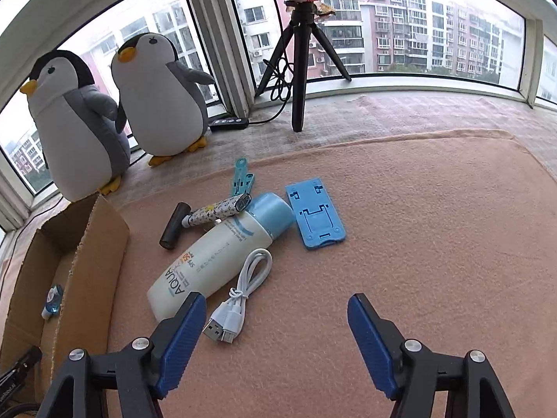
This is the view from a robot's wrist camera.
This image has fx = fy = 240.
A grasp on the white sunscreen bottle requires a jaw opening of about 0.044 meters.
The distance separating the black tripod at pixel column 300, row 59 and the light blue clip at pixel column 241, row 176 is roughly 0.195 meters.
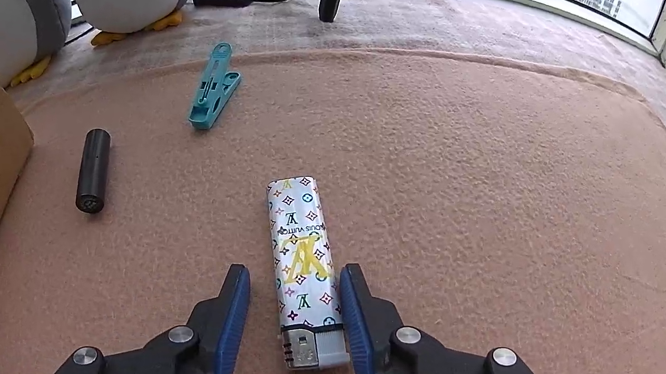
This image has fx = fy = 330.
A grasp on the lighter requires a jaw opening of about 0.023 meters.
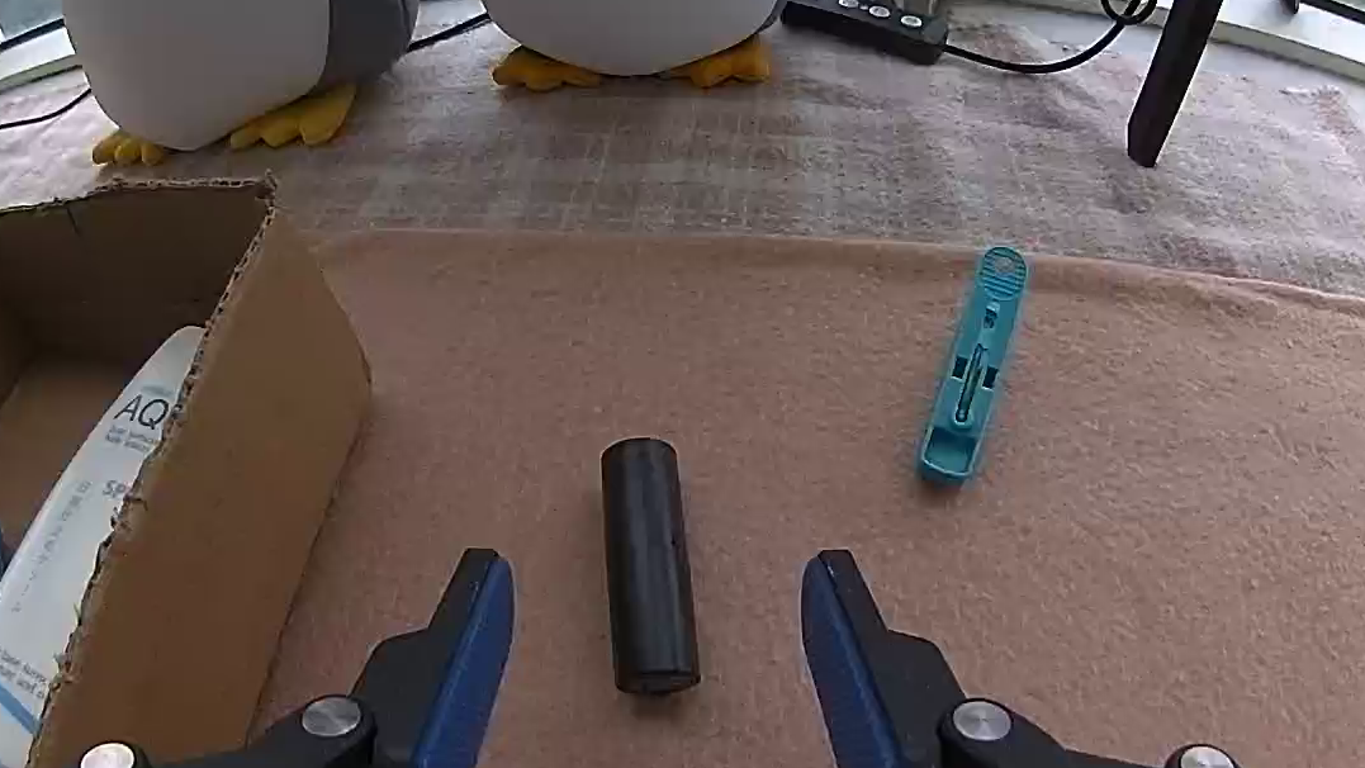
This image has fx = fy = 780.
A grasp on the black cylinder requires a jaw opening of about 0.017 meters.
